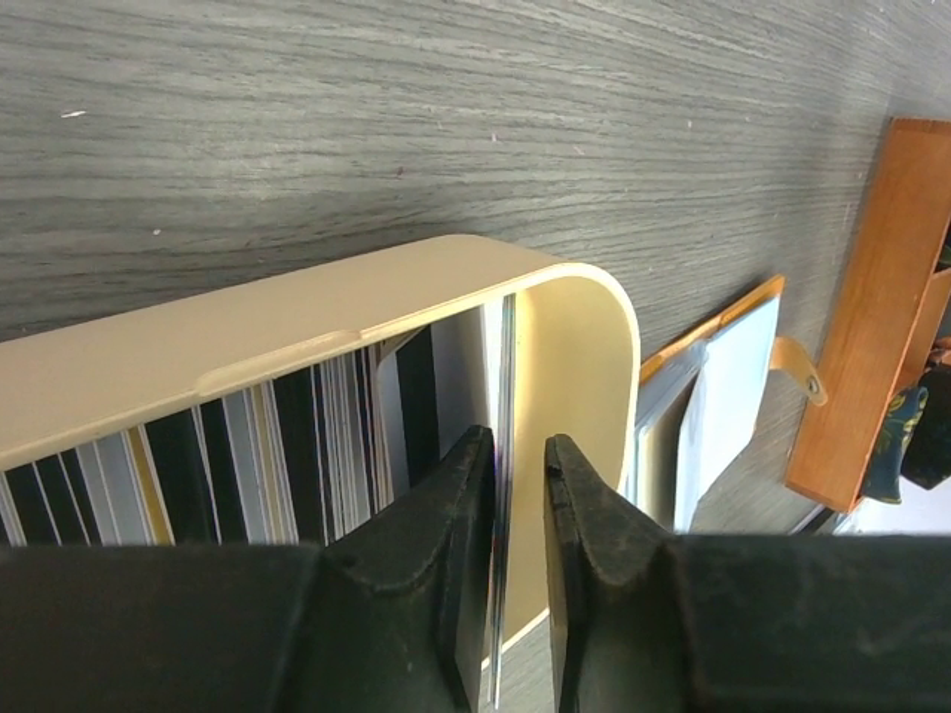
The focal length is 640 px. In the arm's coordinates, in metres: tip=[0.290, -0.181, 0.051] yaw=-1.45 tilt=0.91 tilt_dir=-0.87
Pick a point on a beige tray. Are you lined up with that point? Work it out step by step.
Beige tray: at (8, 401)
Where the gripper would land if lowered straight down: (465, 413)
Gap right in the picture: about -0.085 m
Gap up in the picture: about 0.039 m
Picture right, in the arm's axes = (cos(yaw), sin(yaw)) = (cos(-1.45), sin(-1.45)) = (0.121, -0.993)
Picture up, in the arm's axes = (-sin(yaw), cos(yaw)) = (0.993, 0.121)
Move = gap right * picture right + gap up * picture up = -0.085 * (0.121, -0.993) + 0.039 * (0.993, 0.121) = (0.028, 0.089) m
Target = tip + move = (0.290, -0.181) + (0.028, 0.089) = (0.318, -0.092) m
Distance to move = sqrt(0.028^2 + 0.089^2) = 0.093 m
Lined up (within 0.02 m)? 0.093 >= 0.02, so no
